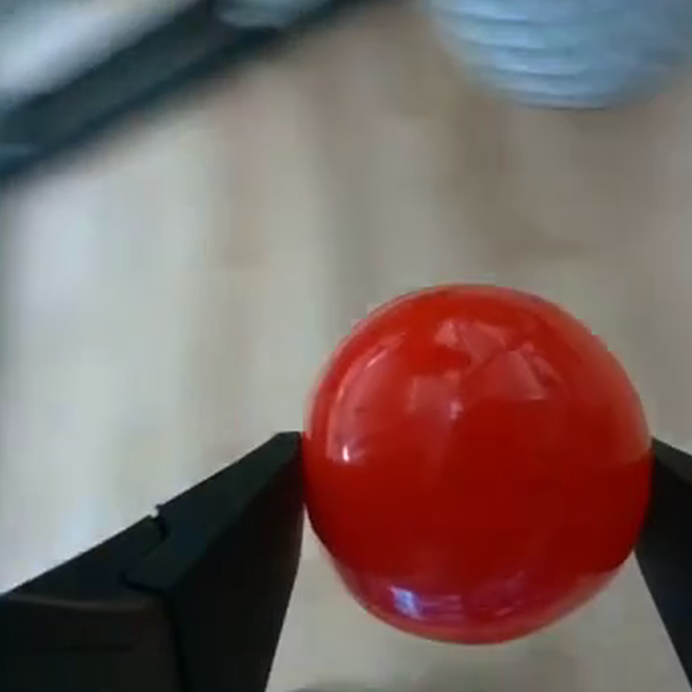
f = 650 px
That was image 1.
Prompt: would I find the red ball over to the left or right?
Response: right

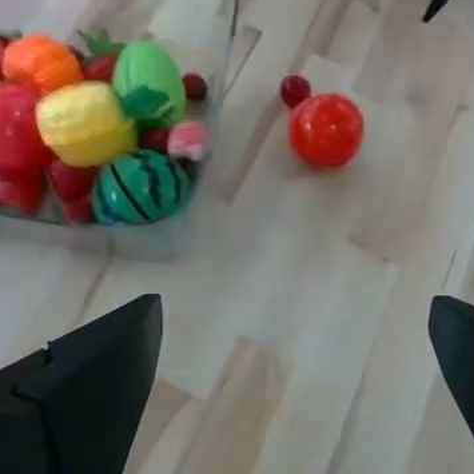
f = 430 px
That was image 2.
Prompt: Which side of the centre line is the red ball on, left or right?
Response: right

